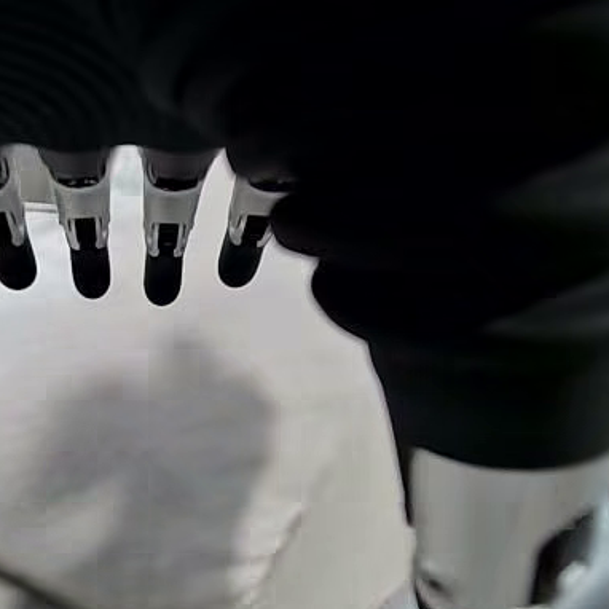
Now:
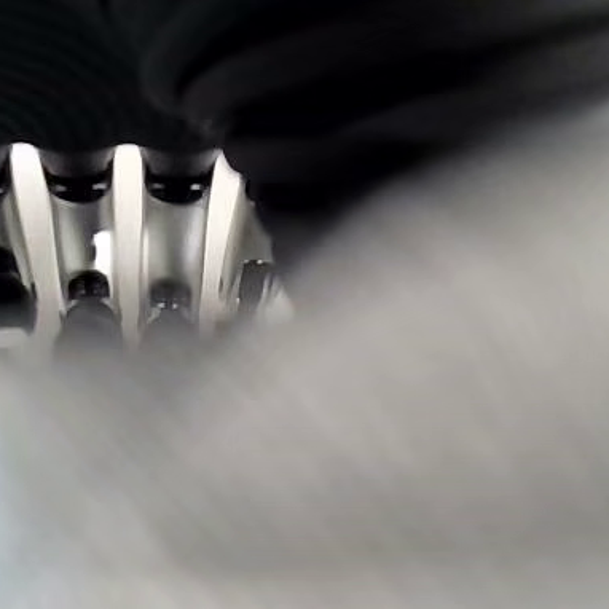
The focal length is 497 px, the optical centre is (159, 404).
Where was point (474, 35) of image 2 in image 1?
on the gripper
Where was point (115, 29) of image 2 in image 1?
on the gripper
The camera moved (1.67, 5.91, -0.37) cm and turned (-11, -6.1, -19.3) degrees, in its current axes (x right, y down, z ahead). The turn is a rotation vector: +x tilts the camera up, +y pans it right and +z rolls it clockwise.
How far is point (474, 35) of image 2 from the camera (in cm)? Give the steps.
Match in image 1: it moves with the camera, so can't triangulate
Estimated depth ~ 4.2 cm
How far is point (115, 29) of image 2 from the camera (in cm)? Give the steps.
Match in image 1: it moves with the camera, so can't triangulate
Estimated depth ~ 4.5 cm
